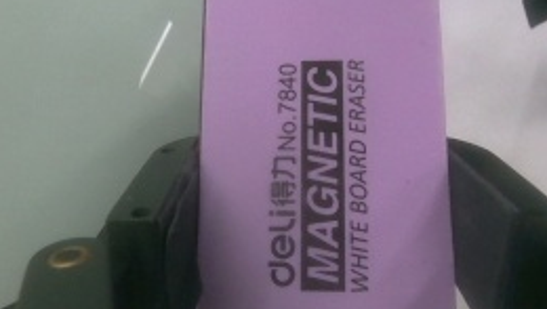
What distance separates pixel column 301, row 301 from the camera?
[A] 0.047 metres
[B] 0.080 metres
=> B
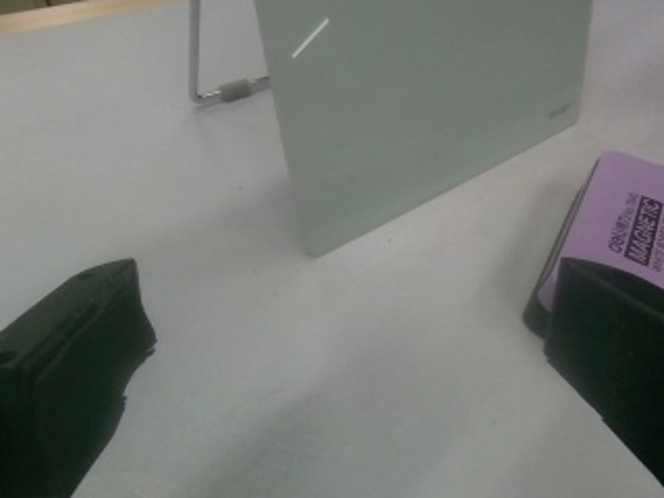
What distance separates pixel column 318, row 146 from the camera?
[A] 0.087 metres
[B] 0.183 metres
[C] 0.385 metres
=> B
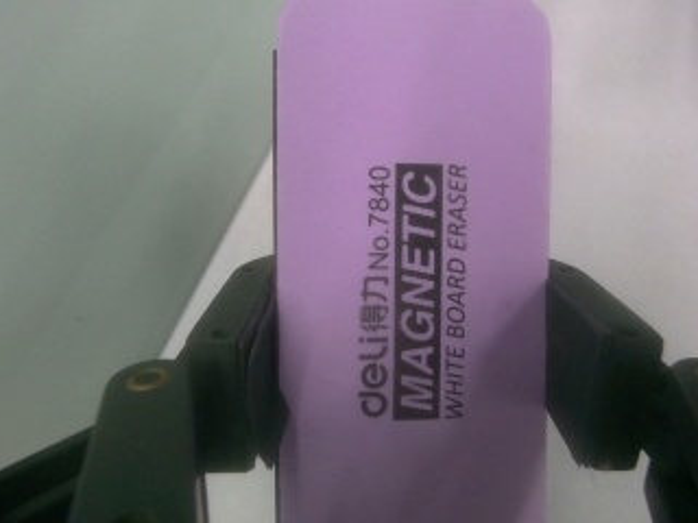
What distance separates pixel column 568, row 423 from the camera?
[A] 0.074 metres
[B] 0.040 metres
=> A
